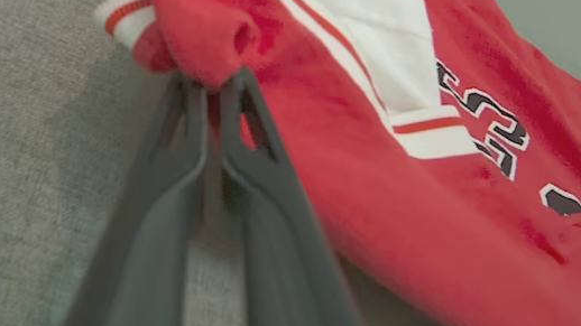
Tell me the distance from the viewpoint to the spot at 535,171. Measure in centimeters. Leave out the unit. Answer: 28.3
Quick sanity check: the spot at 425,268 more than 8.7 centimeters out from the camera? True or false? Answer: True
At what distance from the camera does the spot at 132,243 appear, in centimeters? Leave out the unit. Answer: 6.7
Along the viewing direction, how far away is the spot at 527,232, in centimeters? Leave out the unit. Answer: 23.6
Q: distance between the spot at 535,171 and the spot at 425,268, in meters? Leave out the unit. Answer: 0.143
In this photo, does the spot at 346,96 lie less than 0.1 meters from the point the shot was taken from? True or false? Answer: False
